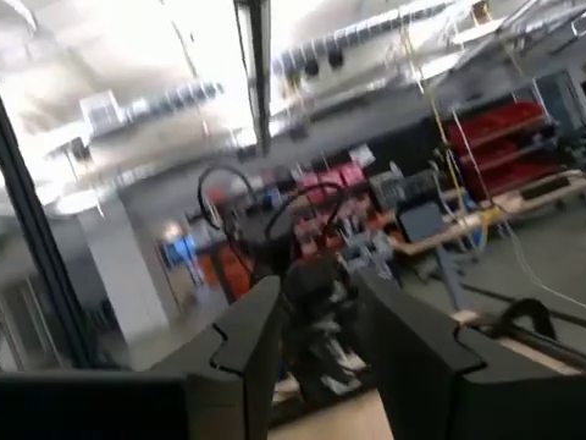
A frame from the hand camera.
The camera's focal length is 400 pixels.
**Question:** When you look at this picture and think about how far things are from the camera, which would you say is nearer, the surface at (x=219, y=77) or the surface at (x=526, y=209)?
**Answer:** The surface at (x=526, y=209) is closest.

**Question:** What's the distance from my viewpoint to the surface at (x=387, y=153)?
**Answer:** Roughly 4.69 meters.

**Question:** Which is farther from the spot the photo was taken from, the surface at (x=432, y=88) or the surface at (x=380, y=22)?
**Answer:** The surface at (x=432, y=88), by depth.

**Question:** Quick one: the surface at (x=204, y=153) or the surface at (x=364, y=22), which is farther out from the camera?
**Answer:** The surface at (x=204, y=153) sits farther back.

